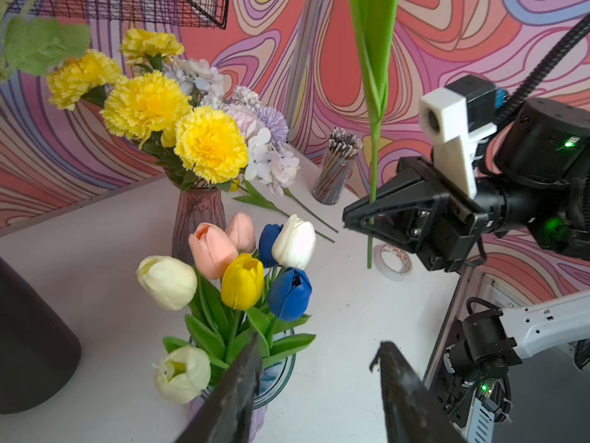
Please check if the fingers are aligned to the blue tulip located at column 287, row 298 within 1.2 in. Reply YES or NO.
NO

How far does the blue tulip located at column 287, row 298 lie from the point of view of this shot? Tell me briefly.
Approximately 7.8 in.

How far must the arm move sideways so the gripper is aligned with the purple vase located at column 200, row 206? Tell me briefly.
I'd say 7.4 in left.

What's the horizontal offset of the artificial yellow tulip located at column 244, row 276 from the tool tip in this view? Tell me briefly.
About 2.1 in left.

